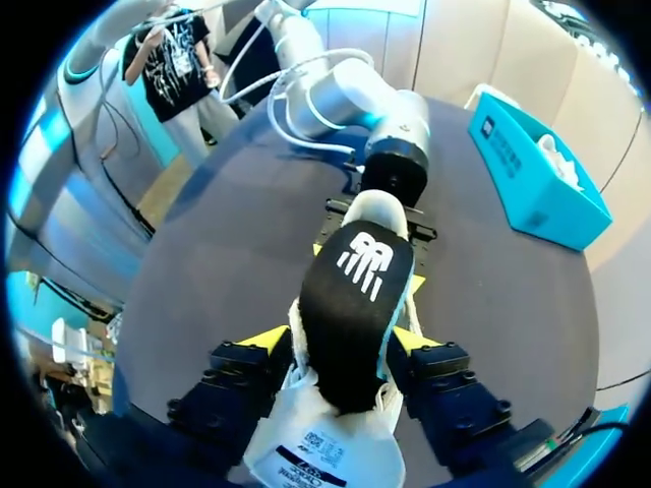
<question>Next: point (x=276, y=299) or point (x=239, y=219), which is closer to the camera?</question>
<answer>point (x=276, y=299)</answer>
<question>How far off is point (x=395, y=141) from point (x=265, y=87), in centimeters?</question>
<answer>227.3</answer>
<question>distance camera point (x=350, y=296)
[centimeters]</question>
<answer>11.5</answer>
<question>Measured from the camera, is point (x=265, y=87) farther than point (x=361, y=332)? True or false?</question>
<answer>True.</answer>
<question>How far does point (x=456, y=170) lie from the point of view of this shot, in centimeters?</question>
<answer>36.6</answer>
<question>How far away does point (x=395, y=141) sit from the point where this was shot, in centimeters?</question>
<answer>19.1</answer>
